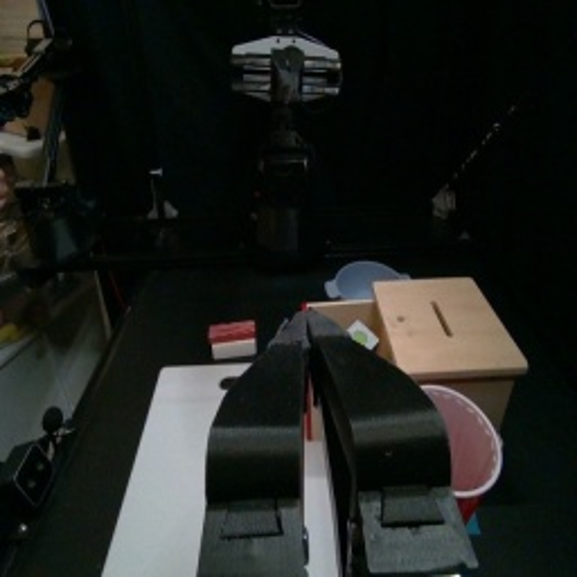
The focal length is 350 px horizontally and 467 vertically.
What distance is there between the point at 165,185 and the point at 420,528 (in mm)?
917

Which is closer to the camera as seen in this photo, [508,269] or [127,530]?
[127,530]

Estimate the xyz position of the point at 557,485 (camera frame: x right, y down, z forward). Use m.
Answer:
(0.322, 0.178, 0.422)

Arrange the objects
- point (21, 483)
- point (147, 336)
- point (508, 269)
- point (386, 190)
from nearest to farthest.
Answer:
point (21, 483) < point (147, 336) < point (508, 269) < point (386, 190)

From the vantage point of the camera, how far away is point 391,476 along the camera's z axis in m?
0.07

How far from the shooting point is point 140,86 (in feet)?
2.69

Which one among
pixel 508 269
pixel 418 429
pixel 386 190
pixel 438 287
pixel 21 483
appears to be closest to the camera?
pixel 418 429

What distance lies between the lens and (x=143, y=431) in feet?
1.57

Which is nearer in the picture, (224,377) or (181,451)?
(181,451)

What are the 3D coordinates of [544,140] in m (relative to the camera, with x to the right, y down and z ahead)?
(0.457, -0.200, 0.628)

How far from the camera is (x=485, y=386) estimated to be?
0.41 metres

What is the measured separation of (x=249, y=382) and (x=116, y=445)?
1.493 ft

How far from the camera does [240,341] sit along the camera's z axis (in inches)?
23.21

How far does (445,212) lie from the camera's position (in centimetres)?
94.6

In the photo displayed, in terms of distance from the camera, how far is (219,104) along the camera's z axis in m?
0.83

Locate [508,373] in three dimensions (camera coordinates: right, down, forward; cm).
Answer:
(25.0, 7.2, 40.2)

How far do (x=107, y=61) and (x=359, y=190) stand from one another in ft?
2.11

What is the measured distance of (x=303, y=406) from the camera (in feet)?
0.27

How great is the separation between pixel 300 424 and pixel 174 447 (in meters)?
0.44

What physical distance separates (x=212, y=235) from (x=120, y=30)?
397 millimetres

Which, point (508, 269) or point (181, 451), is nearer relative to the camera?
point (181, 451)

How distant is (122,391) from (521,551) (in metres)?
0.53

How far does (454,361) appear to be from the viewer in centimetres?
40.6
